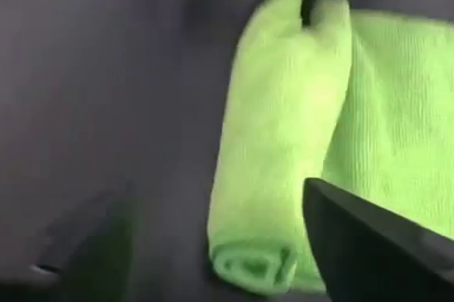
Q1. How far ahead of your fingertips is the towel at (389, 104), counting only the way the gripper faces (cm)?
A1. 9.4 cm.

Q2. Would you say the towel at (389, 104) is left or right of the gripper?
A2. For the towel at (389, 104), it's right.

